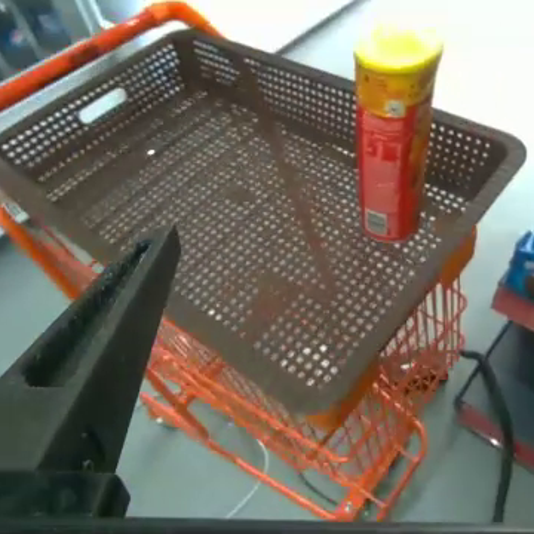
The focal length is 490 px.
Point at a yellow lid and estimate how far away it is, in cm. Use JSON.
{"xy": [396, 51], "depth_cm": 38.8}
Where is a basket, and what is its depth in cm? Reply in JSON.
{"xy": [248, 131], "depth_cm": 66.6}
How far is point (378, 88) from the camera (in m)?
0.397
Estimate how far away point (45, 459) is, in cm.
6.8
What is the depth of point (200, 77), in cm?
72.3
